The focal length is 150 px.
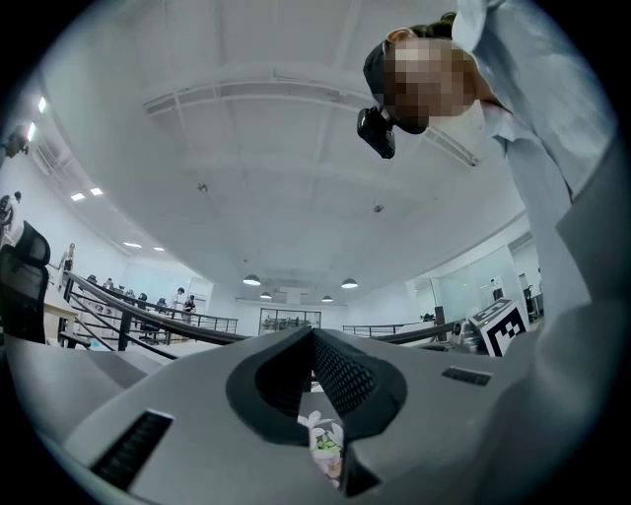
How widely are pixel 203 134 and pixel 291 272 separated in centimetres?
554.7

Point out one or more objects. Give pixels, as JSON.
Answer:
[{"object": "blossoms", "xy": [324, 441]}]

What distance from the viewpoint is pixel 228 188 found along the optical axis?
2801 mm

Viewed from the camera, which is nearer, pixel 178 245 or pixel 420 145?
pixel 420 145

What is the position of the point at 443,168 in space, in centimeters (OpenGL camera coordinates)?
(248.6, 163.1, -215.5)

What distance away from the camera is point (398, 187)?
275.0 centimetres

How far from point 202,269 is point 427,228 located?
6.215 metres

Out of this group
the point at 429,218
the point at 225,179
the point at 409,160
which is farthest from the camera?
the point at 429,218

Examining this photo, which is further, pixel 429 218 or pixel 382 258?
pixel 382 258

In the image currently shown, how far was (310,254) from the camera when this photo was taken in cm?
511.7

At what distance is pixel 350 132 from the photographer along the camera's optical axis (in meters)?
1.915

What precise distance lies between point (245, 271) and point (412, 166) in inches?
272.09

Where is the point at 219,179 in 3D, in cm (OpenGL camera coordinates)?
(-197.6, 148.6, -256.3)

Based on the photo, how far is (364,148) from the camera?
212.6 centimetres

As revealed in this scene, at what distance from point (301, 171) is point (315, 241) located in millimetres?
2252

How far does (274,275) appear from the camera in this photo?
6.658m

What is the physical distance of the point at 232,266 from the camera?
5.396 m

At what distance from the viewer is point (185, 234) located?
286.5cm
